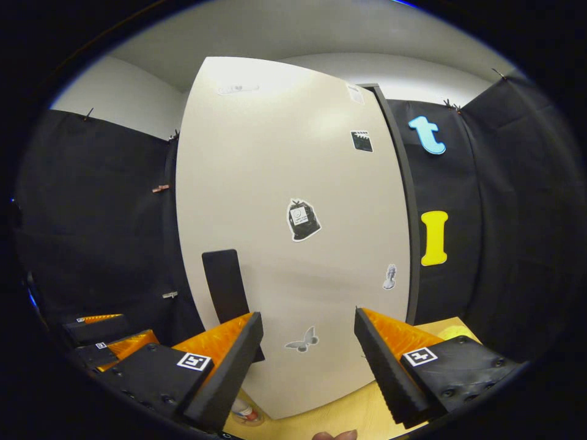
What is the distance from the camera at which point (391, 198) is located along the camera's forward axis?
1.047ft

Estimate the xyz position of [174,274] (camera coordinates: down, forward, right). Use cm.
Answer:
(28.3, 75.7, -55.6)

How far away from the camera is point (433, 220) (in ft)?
2.832

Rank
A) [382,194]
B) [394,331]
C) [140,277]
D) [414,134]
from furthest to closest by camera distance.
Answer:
[414,134], [140,277], [382,194], [394,331]

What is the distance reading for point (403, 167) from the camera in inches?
13.43

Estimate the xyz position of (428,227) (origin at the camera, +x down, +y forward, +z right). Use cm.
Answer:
(4.2, 87.3, 72.3)

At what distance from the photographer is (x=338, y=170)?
26.5cm

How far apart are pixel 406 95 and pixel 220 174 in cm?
142.7

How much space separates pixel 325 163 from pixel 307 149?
3.3 centimetres

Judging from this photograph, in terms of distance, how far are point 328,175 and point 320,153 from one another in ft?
0.124

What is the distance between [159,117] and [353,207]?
135.3 centimetres

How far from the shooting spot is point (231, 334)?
10.8 cm

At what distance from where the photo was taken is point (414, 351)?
0.065 meters

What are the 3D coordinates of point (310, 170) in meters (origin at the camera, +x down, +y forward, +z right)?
(-0.072, 0.242, 0.021)

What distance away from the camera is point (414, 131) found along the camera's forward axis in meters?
0.865

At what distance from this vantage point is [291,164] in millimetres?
229

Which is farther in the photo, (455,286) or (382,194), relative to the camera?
(455,286)

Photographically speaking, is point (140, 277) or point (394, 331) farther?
point (140, 277)

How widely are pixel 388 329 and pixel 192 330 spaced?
1.001m

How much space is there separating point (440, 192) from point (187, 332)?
157.7 centimetres

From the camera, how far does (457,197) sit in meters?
0.816

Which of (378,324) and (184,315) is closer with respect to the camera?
(378,324)

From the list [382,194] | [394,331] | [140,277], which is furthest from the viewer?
[140,277]
